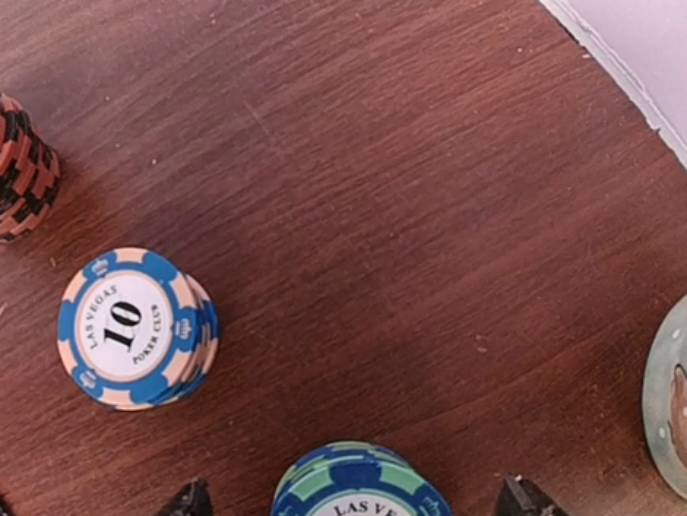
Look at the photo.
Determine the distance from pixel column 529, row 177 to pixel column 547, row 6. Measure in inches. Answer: 3.1 in
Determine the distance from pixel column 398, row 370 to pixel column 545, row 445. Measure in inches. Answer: 1.8 in
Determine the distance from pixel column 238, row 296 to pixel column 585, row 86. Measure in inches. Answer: 5.3 in
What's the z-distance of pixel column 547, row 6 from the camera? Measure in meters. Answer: 0.165 m
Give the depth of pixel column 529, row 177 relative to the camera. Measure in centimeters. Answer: 14.4 cm
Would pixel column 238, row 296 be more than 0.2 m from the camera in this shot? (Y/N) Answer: N
